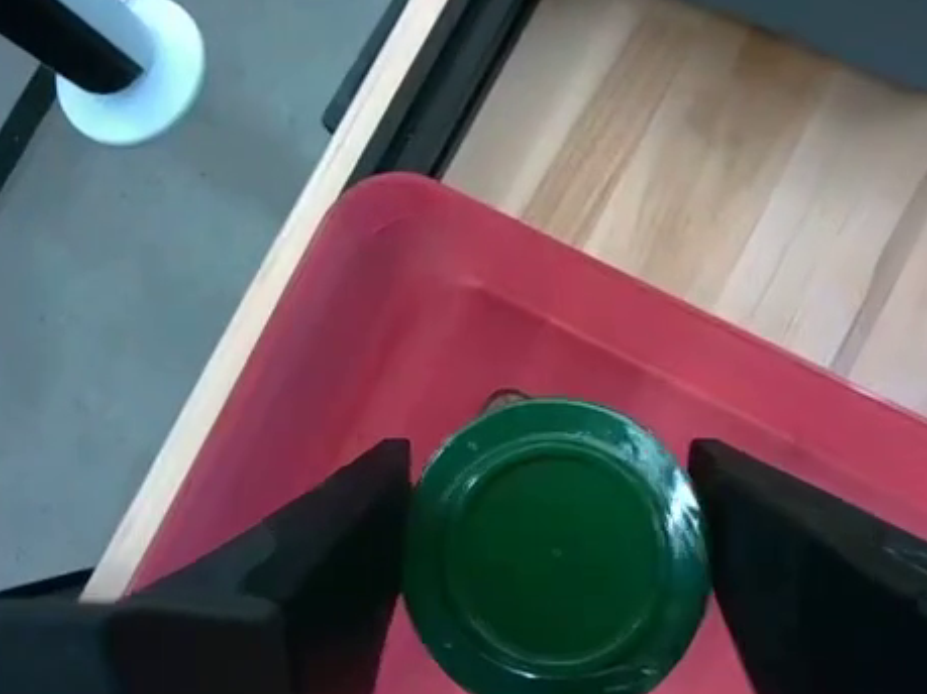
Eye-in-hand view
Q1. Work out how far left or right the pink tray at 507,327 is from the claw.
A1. 6 mm left

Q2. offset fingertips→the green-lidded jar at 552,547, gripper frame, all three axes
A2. 2 mm left, 1 mm down, 21 mm back

